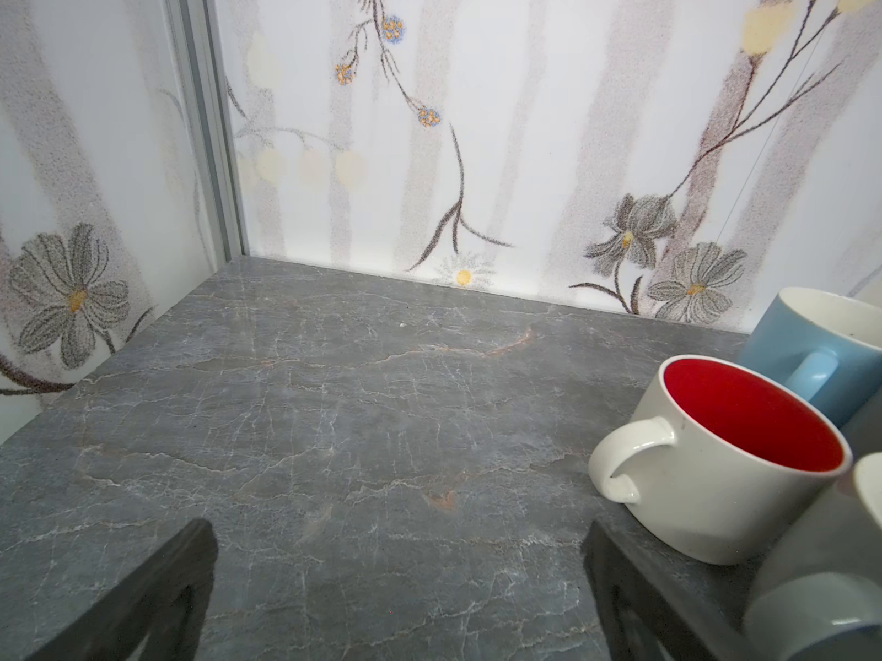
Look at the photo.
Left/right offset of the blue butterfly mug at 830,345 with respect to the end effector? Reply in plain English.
Estimate: 26.5 centimetres to the right.
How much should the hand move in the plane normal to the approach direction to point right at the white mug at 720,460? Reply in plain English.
You'd move 15.5 centimetres to the right and 4.7 centimetres down.
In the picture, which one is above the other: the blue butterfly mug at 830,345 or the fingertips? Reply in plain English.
In the picture, the blue butterfly mug at 830,345 is above the fingertips.
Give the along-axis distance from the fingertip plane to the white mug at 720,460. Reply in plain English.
About 7.0 centimetres.
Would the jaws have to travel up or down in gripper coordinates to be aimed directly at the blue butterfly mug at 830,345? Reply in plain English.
It's down in the gripper's frame.
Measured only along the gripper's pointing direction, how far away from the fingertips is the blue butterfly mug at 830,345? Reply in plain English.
13.4 centimetres forward.
